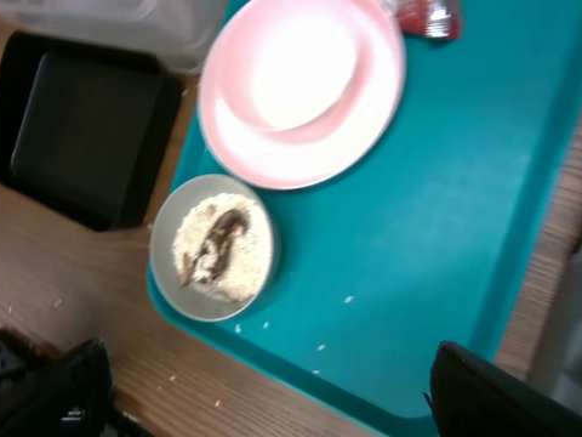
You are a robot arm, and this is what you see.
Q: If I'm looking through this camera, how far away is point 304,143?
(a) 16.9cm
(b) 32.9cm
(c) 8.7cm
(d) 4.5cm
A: b
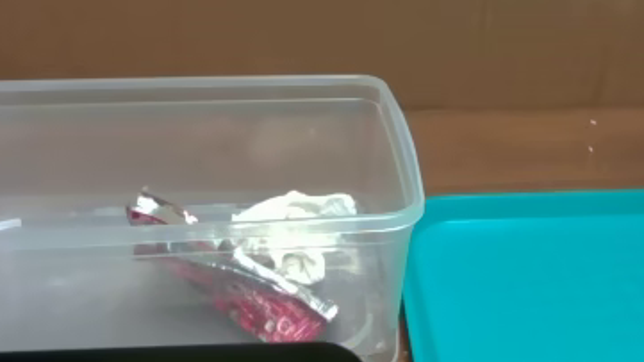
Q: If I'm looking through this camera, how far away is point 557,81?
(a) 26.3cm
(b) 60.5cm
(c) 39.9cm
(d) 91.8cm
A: b
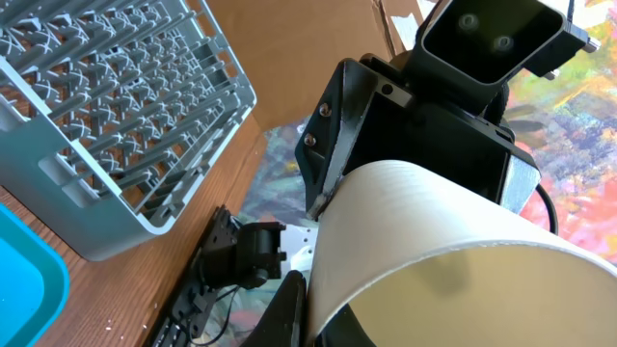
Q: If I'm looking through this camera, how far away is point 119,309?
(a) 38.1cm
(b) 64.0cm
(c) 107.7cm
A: a
